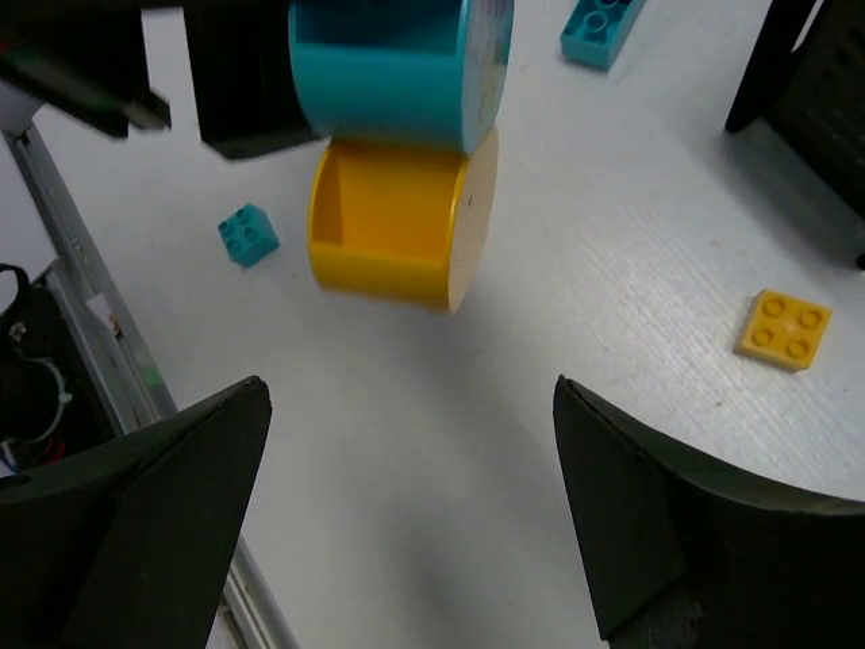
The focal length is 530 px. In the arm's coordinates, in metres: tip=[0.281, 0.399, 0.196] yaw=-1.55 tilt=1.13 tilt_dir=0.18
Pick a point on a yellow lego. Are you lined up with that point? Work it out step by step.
Yellow lego: at (781, 334)
Where the gripper would land if lowered vertically: (515, 422)
Gap right in the picture ≈ 0.138 m
Gap up in the picture ≈ 0.040 m
Picture right, in the arm's axes = (cos(yaw), sin(yaw)) = (cos(-1.55), sin(-1.55)) = (0.021, -1.000)
Picture up, in the arm's axes = (-sin(yaw), cos(yaw)) = (1.000, 0.021)
Move = gap right * picture right + gap up * picture up = 0.138 * (0.021, -1.000) + 0.040 * (1.000, 0.021) = (0.043, -0.137) m
New position = tip + move = (0.281, 0.399) + (0.043, -0.137) = (0.324, 0.262) m
Distance to move = sqrt(0.043^2 + (-0.137)^2) = 0.144 m
Lined up (within 0.02 m)? 0.144 >= 0.02, so no
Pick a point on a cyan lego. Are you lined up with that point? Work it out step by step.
Cyan lego: at (248, 233)
Where the gripper would land if lowered vertically: (515, 422)
Gap right in the picture ≈ -0.182 m
Gap up in the picture ≈ 0.132 m
Picture right, in the arm's axes = (cos(yaw), sin(yaw)) = (cos(-1.55), sin(-1.55)) = (0.021, -1.000)
Picture up, in the arm's axes = (-sin(yaw), cos(yaw)) = (1.000, 0.021)
Move = gap right * picture right + gap up * picture up = -0.182 * (0.021, -1.000) + 0.132 * (1.000, 0.021) = (0.128, 0.185) m
New position = tip + move = (0.281, 0.399) + (0.128, 0.185) = (0.409, 0.584) m
Distance to move = sqrt(0.128^2 + 0.185^2) = 0.225 m
Lined up (within 0.02 m)? 0.225 >= 0.02, so no
